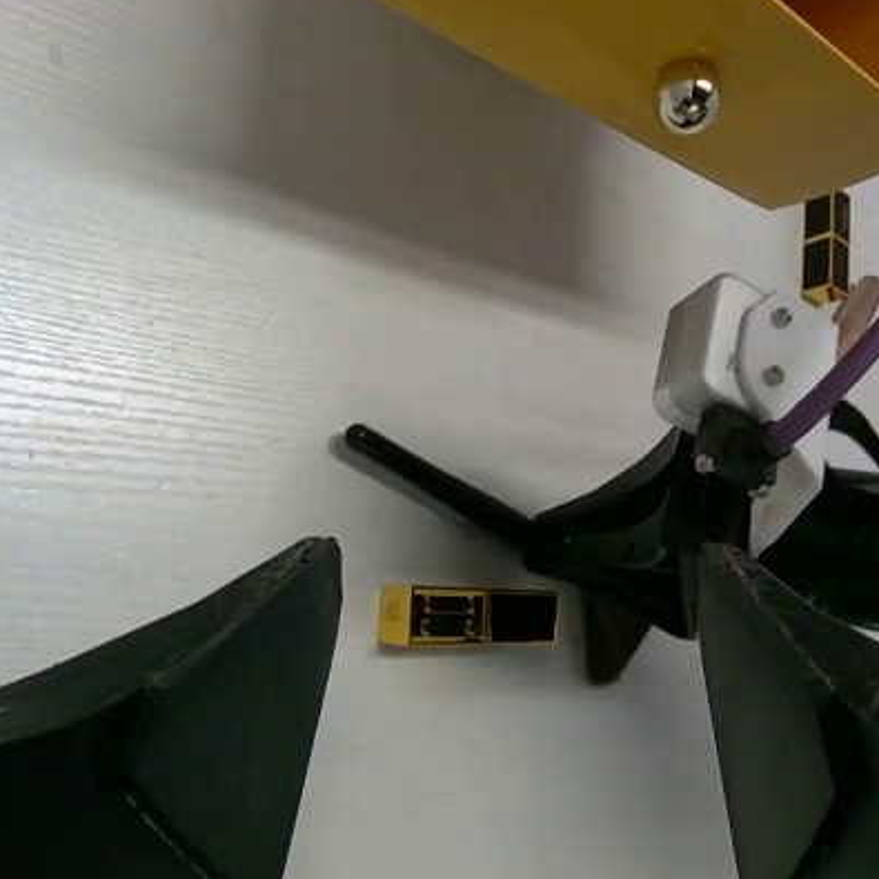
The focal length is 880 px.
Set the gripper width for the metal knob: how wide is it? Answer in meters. 0.019 metres.
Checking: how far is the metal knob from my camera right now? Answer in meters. 0.272 metres.
